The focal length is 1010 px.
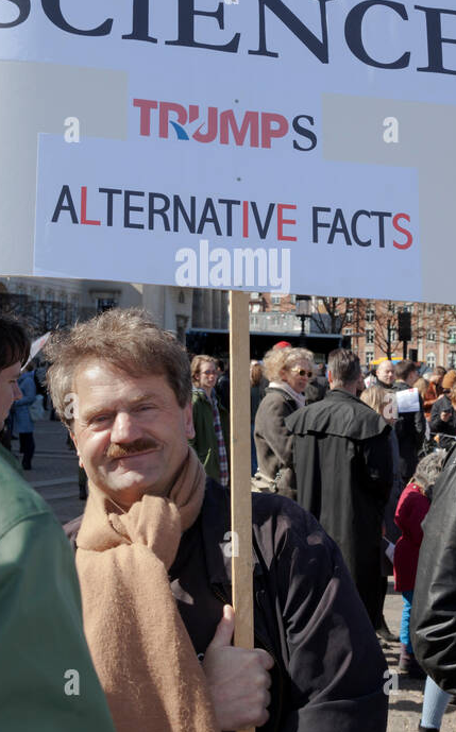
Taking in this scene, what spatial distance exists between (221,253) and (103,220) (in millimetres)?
270

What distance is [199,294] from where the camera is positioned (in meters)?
70.3

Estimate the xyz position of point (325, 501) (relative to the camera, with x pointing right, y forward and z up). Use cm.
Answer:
(62, 647, -86)

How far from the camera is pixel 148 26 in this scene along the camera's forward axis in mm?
2260

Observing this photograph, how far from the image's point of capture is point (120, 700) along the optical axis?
1.87 meters

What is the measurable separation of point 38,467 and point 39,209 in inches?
649

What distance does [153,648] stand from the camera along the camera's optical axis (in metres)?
1.89

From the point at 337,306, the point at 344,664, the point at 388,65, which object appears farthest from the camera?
the point at 337,306

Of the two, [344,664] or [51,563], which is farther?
[344,664]

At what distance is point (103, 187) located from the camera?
221 cm

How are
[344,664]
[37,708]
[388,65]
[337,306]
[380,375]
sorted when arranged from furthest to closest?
[337,306] > [380,375] > [388,65] > [344,664] > [37,708]

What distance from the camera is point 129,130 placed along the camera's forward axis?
2240 millimetres

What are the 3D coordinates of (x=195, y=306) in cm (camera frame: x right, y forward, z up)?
(-234, 7202, 426)

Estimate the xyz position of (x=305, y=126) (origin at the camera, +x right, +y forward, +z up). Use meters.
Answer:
(0.18, 2.36, 0.56)

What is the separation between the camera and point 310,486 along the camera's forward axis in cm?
659

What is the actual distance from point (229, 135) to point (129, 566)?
100 centimetres

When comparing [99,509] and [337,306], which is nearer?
[99,509]

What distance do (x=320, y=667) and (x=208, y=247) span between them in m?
0.91

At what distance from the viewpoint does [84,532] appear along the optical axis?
6.89 feet

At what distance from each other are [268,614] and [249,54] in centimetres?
125

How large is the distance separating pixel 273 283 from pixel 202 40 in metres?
0.58

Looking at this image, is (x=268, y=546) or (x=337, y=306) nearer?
(x=268, y=546)

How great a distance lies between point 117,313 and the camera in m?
2.30
